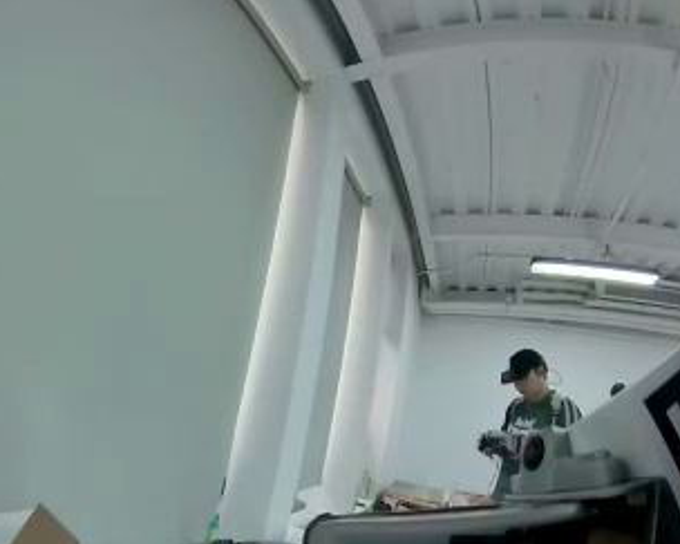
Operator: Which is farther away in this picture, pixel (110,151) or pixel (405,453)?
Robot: pixel (405,453)
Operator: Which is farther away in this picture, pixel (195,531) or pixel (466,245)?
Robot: pixel (466,245)
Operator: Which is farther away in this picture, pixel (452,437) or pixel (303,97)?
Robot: pixel (452,437)
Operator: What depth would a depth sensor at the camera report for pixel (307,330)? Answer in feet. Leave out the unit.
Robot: 4.0
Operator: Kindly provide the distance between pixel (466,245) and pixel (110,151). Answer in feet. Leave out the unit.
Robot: 10.0
